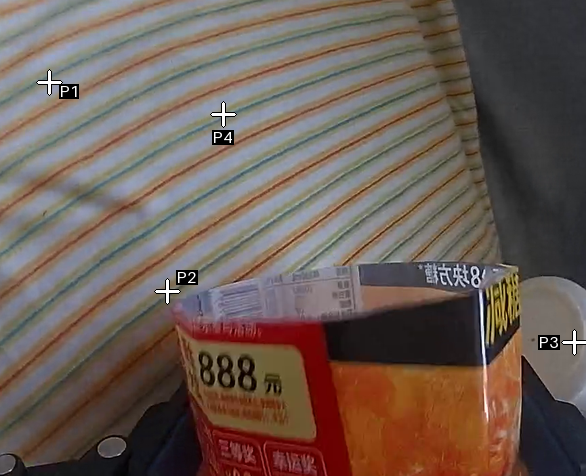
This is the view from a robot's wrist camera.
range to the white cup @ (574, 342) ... 15 cm
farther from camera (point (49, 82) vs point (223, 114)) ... Point (223, 114)
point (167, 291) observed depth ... 11 cm
